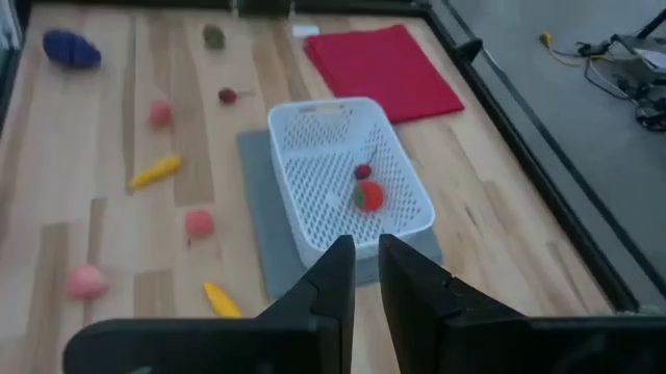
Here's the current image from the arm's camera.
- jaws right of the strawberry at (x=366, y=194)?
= No
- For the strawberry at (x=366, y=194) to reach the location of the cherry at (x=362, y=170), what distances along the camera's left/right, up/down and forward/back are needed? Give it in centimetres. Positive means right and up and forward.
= -0.2, +3.2, +3.8
